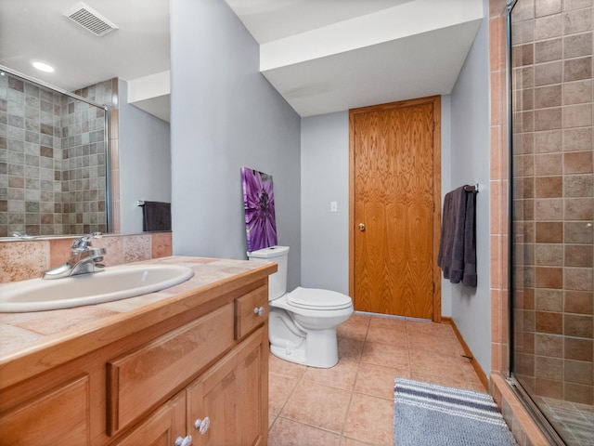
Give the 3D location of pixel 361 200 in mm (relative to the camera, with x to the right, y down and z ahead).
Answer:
(649, -229, 2645)

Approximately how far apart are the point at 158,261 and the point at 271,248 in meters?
0.95

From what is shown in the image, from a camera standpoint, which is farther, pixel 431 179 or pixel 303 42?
pixel 431 179

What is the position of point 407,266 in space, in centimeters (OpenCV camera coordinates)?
(105, 41, 250)

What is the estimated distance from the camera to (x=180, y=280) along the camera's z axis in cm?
72

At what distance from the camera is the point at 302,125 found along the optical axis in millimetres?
2887

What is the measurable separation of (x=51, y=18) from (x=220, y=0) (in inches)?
40.9

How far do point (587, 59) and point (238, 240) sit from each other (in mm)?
1979

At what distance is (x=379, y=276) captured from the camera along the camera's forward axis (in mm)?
2596

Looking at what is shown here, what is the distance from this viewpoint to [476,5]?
1.50 metres

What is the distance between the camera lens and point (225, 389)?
752mm

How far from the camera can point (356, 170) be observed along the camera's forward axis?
2.66 metres

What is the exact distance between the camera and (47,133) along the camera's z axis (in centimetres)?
81

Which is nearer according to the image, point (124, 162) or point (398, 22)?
point (124, 162)

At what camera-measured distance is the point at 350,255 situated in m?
2.69

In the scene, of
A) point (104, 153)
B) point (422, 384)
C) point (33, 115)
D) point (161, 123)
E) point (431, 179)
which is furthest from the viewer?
point (431, 179)

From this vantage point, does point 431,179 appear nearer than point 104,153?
No

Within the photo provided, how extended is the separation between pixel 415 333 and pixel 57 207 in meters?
2.42

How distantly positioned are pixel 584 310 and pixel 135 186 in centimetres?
210

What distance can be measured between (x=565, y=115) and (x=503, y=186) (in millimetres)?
394

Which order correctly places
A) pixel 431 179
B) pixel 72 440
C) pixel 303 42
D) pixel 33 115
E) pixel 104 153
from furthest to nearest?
pixel 431 179, pixel 303 42, pixel 104 153, pixel 33 115, pixel 72 440

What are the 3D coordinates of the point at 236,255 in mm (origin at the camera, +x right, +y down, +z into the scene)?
(-402, 218, 1736)

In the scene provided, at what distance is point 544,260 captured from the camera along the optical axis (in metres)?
1.32
